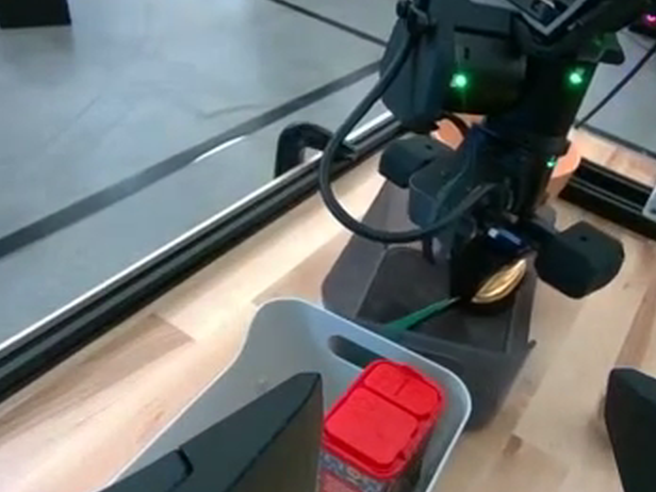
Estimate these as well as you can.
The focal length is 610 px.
1. On which side of the white bin located at x=304, y=340 do the gripper's jaws appear in the photo, left or right?
right
2. Image-space vertical direction needed to move the red-lidded spice tin located at x=379, y=421 onto the white bin located at x=304, y=340: up or down?
up
3. Would the gripper have to move left to line up with the red-lidded spice tin located at x=379, y=421? Write 1 for yes and 0 for no.
1
4. Is it true that advancing the gripper 40cm would make its fingertips overshoot the white bin located at x=304, y=340? Write 1 for yes and 0 for no.
1
